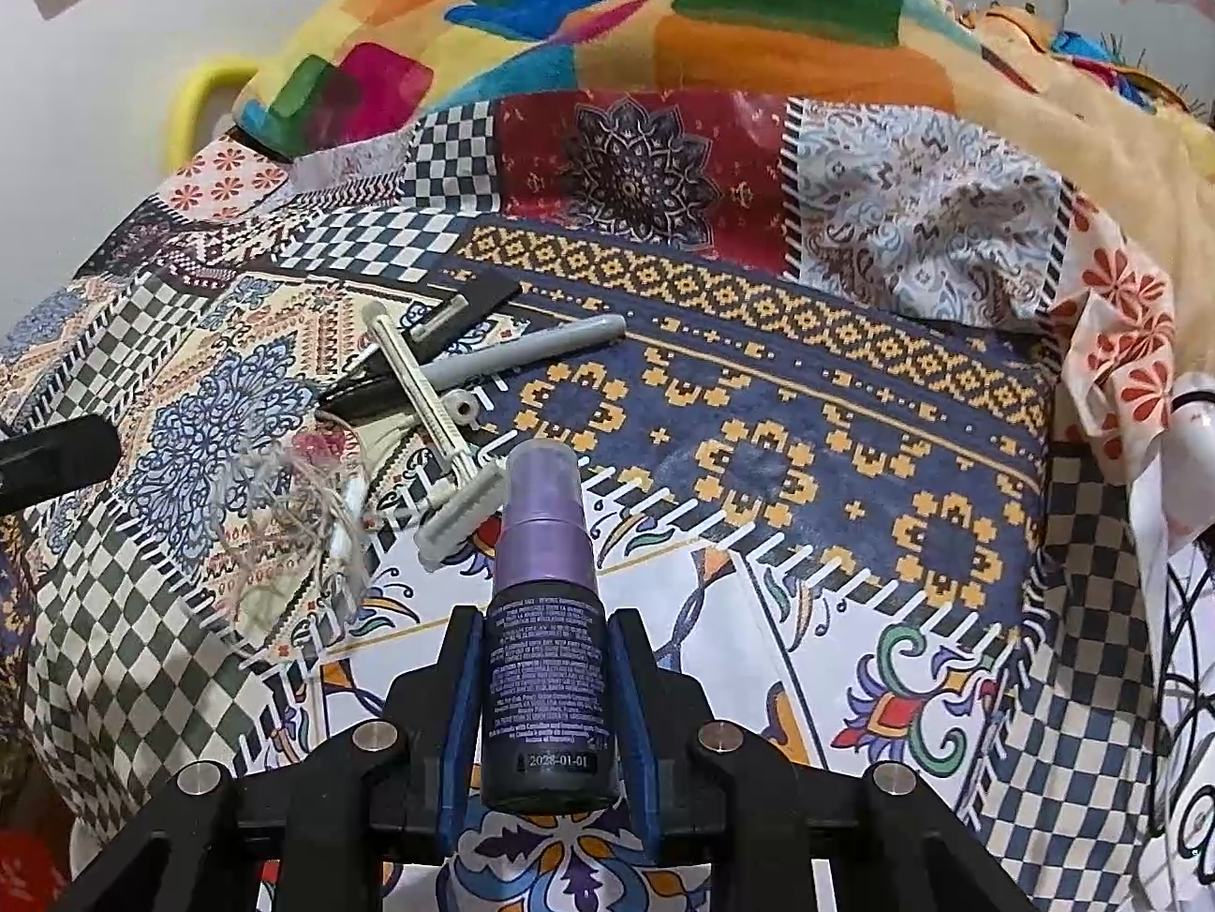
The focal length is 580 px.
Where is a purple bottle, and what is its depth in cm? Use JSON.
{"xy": [546, 739], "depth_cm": 9.1}
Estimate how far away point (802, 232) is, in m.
0.267
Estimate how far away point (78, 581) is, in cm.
23.0
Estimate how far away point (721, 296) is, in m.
0.224
